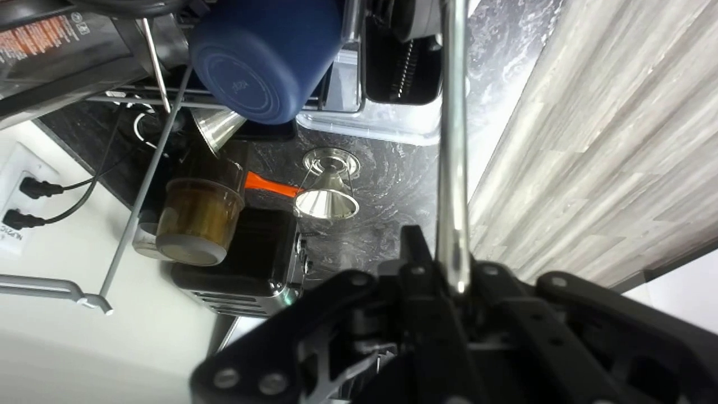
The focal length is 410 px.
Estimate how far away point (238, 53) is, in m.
0.263
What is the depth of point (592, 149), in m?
2.036
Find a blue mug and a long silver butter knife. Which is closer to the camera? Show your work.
Blue mug: at (263, 62), depth ≈ 26.4 cm
Long silver butter knife: at (454, 141), depth ≈ 14.5 cm
Comparison: 14.5 < 26.4
Closer: long silver butter knife
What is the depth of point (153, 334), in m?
0.871
